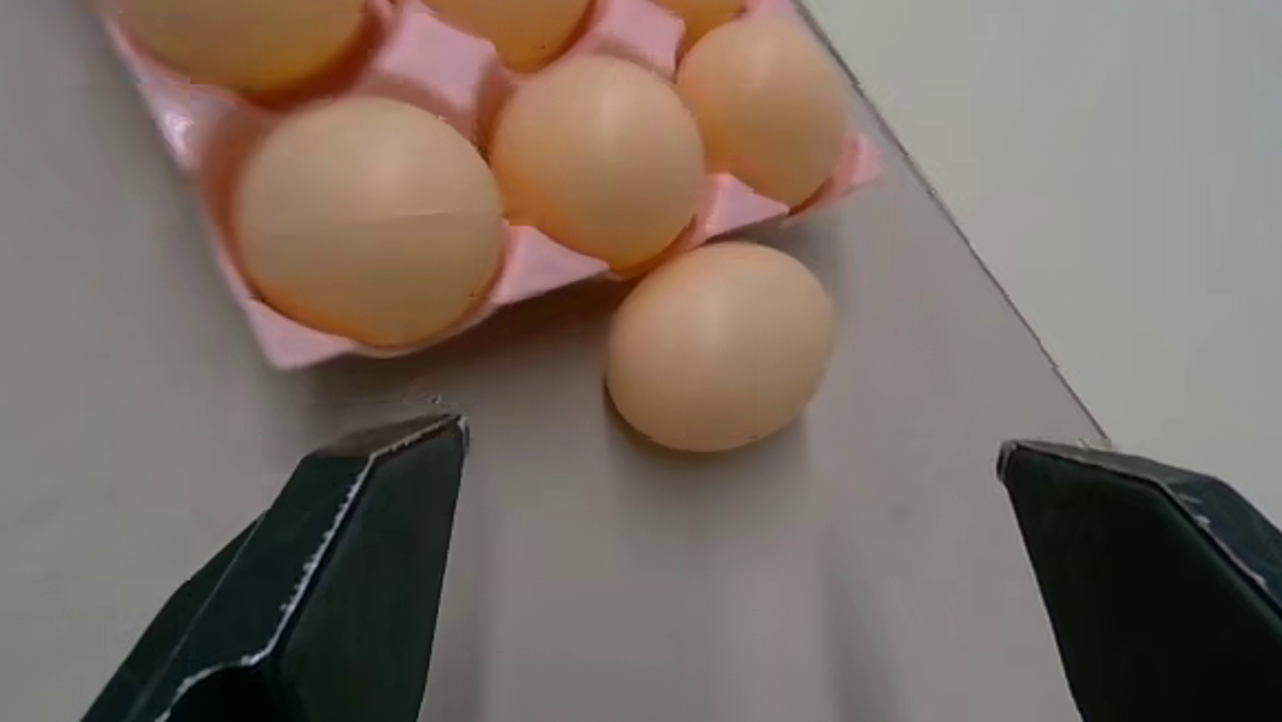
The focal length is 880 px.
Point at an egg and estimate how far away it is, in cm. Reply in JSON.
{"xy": [722, 337], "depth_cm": 15.2}
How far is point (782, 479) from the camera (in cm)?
18.2
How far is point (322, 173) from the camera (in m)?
0.127
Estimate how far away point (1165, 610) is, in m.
0.072
